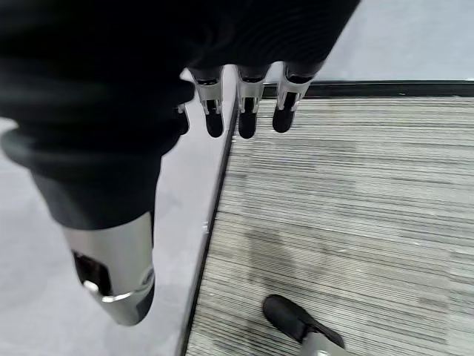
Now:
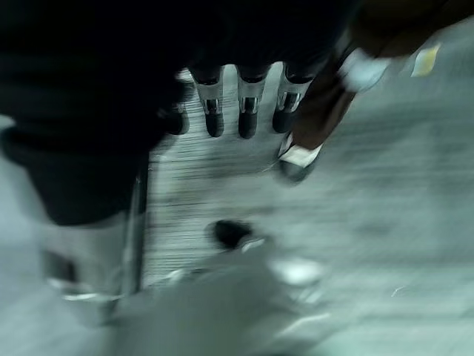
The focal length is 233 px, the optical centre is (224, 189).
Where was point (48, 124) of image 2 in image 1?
on the gripper
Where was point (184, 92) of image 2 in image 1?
on the gripper
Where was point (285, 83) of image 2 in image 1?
on the gripper
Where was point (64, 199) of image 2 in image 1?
on the gripper
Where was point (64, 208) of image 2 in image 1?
on the gripper
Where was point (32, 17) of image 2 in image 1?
on the gripper
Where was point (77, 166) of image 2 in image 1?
on the gripper
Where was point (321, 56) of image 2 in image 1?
on the gripper
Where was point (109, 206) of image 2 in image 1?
on the gripper
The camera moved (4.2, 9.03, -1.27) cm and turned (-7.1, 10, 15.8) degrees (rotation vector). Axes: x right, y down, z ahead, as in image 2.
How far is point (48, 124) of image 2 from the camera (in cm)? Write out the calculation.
Same point in image 1: it moves with the camera, so can't triangulate
Depth by eye ~ 6.8 cm
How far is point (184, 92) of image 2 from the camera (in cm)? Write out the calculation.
Same point in image 1: it moves with the camera, so can't triangulate
Depth by eye ~ 7.0 cm
